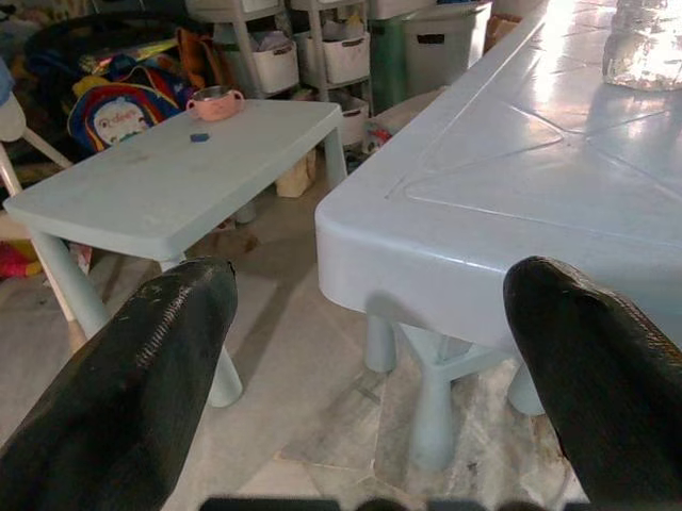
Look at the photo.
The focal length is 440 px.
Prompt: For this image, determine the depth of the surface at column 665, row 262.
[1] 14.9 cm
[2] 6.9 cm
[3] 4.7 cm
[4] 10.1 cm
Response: [1]

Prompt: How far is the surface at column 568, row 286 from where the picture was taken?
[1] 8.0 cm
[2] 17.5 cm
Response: [1]

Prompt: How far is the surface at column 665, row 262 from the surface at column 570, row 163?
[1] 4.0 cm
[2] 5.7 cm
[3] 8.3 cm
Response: [3]

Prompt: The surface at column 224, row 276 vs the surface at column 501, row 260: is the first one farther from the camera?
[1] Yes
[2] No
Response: [2]

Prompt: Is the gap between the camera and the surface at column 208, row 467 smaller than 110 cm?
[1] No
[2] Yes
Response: [2]

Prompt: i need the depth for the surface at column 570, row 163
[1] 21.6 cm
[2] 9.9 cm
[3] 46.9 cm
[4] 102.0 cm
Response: [1]

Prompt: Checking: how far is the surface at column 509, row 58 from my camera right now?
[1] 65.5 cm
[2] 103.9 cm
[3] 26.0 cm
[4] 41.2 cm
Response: [4]

